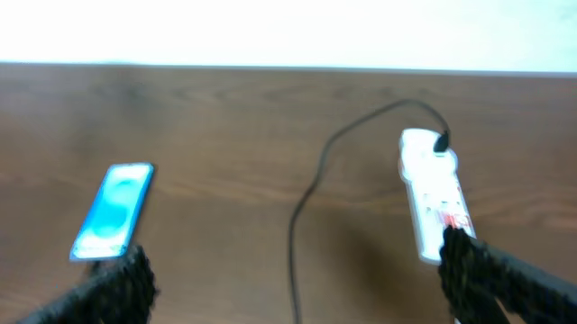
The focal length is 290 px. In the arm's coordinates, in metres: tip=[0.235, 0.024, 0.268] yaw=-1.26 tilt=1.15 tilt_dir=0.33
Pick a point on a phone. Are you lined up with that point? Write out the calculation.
Phone: pixel (105, 234)
Going straight down, the gripper lands: below the picture
Offset right in the picture: about -0.266 m
Offset up in the picture: about 0.150 m
Picture right, in the arm's axes = (cos(yaw), sin(yaw)) = (cos(-1.26), sin(-1.26)) = (0.306, -0.952)
Picture up, in the arm's axes = (-sin(yaw), cos(yaw)) = (0.952, 0.306)
Move = offset right * picture right + offset up * picture up = -0.266 * (0.306, -0.952) + 0.150 * (0.952, 0.306) = (0.061, 0.299) m
Goal = tip + move = (0.235, 0.024) + (0.061, 0.299) = (0.296, 0.323) m
Distance to move = sqrt(0.061^2 + 0.299^2) = 0.305 m
Lined up (within 0.02 m)? 0.305 >= 0.02, so no
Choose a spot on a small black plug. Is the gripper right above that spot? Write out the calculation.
Small black plug: pixel (442, 144)
Going straight down, the gripper lands: below the picture
Offset right in the picture: about 0.194 m
Offset up in the picture: about 0.235 m
Picture right, in the arm's axes = (cos(yaw), sin(yaw)) = (cos(-1.26), sin(-1.26)) = (0.306, -0.952)
Picture up, in the arm's axes = (-sin(yaw), cos(yaw)) = (0.952, 0.306)
Move = offset right * picture right + offset up * picture up = 0.194 * (0.306, -0.952) + 0.235 * (0.952, 0.306) = (0.283, -0.113) m
Goal = tip + move = (0.235, 0.024) + (0.283, -0.113) = (0.518, -0.089) m
Distance to move = sqrt(0.283^2 + (-0.113)^2) = 0.305 m
Lined up (within 0.02 m)? 0.305 >= 0.02, so no
